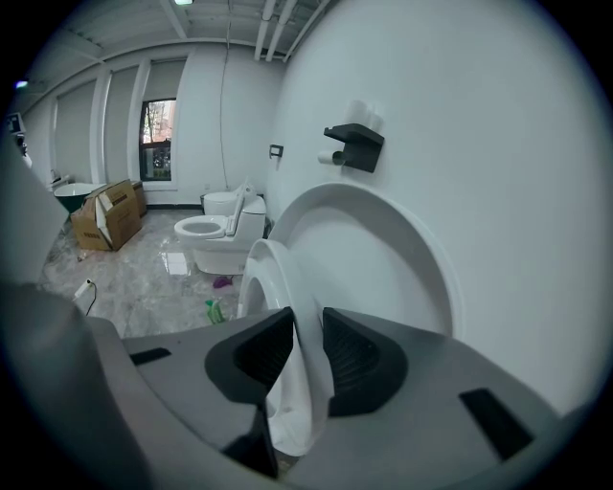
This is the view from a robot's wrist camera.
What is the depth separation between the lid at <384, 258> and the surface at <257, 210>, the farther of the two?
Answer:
900 mm
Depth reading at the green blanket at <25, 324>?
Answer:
I can't answer that: there isn't a green blanket in the photo.
